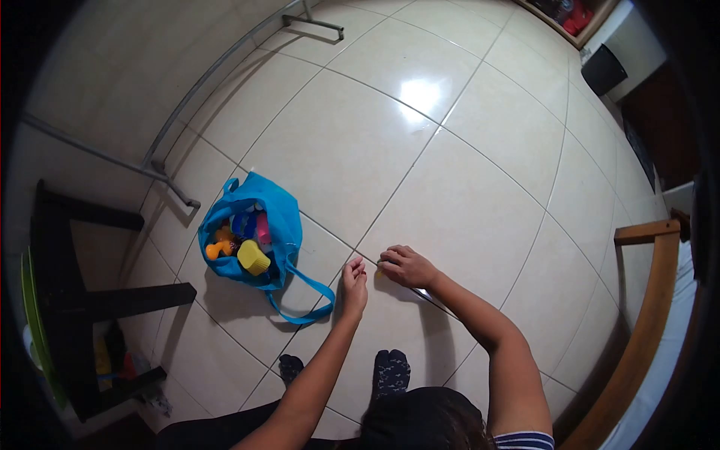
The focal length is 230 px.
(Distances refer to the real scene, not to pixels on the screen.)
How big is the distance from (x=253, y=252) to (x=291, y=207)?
127 millimetres

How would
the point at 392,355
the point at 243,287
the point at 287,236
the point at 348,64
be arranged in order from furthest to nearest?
the point at 348,64 > the point at 243,287 > the point at 392,355 > the point at 287,236

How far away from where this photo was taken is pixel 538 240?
0.49 metres

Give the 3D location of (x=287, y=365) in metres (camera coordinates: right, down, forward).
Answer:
(-0.166, 0.329, 0.464)

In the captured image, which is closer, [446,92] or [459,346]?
[459,346]

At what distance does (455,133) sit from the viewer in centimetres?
54.1

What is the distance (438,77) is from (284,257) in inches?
26.12

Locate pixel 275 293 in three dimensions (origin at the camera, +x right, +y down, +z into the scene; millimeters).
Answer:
(-198, 158, 518)

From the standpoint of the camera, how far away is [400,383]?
0.45 m

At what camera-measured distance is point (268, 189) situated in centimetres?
46.5

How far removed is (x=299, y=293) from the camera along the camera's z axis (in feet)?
1.70

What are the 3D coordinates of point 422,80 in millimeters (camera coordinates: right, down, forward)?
(196, -446, 570)

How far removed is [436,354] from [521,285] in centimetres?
29.1

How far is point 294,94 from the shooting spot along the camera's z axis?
58.4 cm

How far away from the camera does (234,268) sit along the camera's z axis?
42.6cm

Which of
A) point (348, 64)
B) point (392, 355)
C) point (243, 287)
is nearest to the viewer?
point (392, 355)

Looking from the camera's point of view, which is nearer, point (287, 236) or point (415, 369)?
point (287, 236)

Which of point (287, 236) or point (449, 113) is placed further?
point (449, 113)

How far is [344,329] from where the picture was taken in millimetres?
386

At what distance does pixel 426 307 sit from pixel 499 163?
426 mm

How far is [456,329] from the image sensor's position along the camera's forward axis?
492 millimetres

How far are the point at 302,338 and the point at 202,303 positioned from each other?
0.32 metres

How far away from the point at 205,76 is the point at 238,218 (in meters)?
0.42
